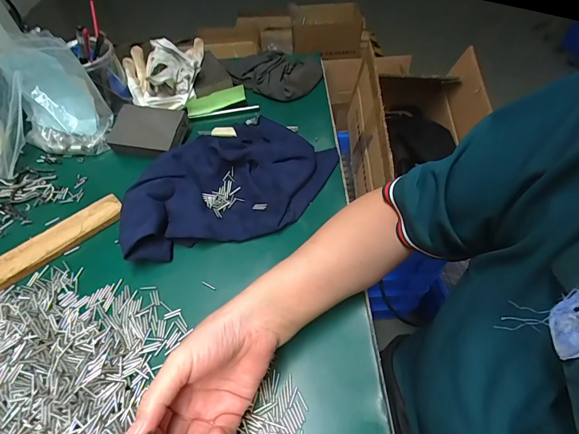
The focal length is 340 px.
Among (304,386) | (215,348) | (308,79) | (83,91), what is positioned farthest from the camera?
(308,79)

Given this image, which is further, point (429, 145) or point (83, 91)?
point (429, 145)

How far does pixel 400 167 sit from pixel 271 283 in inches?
23.98

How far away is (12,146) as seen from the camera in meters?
0.462

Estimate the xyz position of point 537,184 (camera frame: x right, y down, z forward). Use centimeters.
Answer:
(14.8, -1.9, 20.2)

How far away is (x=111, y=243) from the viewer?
0.399 m

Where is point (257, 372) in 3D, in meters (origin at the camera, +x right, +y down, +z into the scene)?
(-0.026, 0.123, 0.268)

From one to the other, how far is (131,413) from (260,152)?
312 mm

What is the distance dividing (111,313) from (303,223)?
0.231 meters

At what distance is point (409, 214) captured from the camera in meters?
0.316

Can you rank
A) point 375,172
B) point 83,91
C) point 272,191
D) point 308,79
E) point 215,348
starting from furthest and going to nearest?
point 375,172 > point 308,79 > point 83,91 > point 272,191 > point 215,348

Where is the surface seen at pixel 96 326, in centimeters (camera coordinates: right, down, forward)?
(-19.5, 11.1, 34.2)

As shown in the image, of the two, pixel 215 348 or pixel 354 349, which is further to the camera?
pixel 354 349

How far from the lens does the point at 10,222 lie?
1.406 ft

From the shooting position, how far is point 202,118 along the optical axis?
536 millimetres

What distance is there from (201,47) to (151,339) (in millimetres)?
491

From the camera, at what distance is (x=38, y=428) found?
0.288 m

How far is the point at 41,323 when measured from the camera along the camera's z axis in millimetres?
342

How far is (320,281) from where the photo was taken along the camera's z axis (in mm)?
301

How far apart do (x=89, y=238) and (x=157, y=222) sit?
102mm

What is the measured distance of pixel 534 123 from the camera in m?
0.213

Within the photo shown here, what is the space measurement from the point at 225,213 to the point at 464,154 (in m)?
0.269

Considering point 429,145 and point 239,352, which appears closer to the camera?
point 239,352
